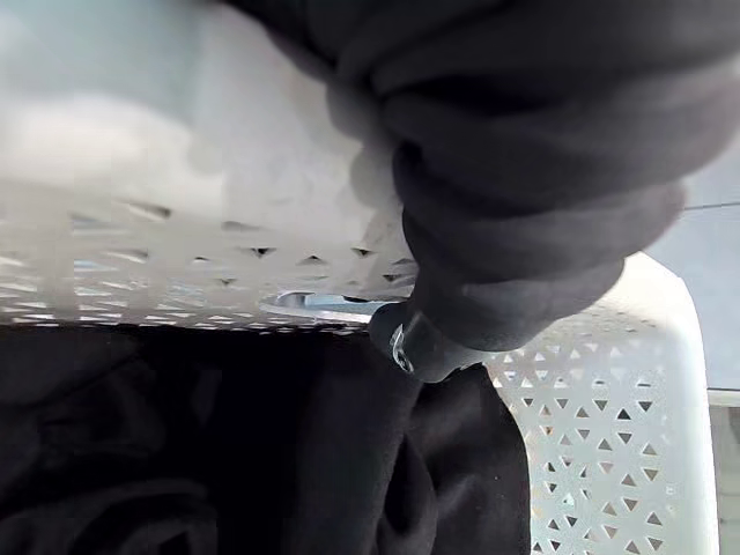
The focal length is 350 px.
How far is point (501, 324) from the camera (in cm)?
7.5

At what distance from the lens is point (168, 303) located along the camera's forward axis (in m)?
0.12

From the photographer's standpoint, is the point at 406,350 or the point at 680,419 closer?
the point at 406,350

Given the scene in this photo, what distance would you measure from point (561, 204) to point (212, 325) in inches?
6.12

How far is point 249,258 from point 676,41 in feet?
0.25

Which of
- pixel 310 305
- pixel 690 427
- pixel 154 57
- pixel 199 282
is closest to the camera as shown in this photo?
pixel 154 57

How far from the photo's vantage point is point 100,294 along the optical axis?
0.10 metres

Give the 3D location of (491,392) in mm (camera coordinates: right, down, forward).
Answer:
(67, 63, 211)

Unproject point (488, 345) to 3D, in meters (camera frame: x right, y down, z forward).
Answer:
(0.025, 0.013, 0.082)

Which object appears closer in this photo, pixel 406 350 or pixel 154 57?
pixel 154 57

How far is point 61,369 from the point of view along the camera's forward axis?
0.13m

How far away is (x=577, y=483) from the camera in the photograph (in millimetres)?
195

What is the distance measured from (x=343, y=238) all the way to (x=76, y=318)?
4.65 inches

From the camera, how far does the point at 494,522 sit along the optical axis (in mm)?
175

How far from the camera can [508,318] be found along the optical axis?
0.240 feet

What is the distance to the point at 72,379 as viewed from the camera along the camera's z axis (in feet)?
0.43

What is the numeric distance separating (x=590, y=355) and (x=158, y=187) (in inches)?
8.45
